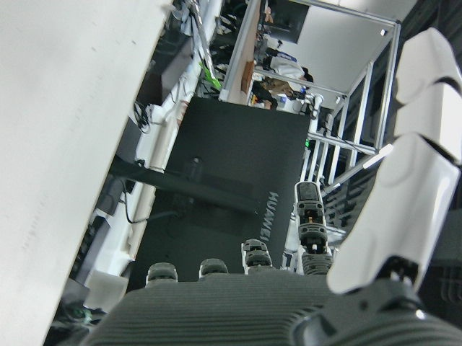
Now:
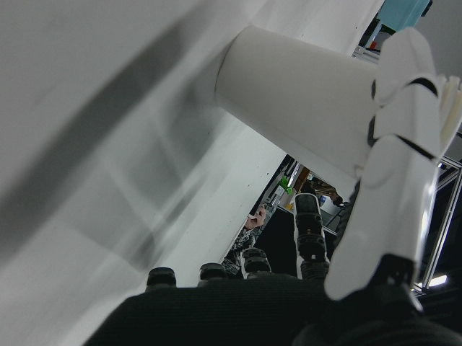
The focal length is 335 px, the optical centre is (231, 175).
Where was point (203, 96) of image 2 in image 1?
out of view
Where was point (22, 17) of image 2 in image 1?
out of view
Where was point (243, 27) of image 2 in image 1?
out of view
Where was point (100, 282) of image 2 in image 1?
out of view
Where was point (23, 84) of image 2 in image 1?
out of view
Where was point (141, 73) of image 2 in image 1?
out of view
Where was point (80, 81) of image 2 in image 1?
out of view
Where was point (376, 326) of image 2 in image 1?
on the gripper
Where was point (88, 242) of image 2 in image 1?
out of view
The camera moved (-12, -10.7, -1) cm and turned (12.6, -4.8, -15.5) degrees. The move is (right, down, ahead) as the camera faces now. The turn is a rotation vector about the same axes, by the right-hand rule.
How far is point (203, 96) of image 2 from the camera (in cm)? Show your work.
In image 1: out of view, so can't triangulate
Depth ≈ 19.2 cm
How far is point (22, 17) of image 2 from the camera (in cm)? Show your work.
In image 1: out of view, so can't triangulate
Depth ≈ 7.8 cm
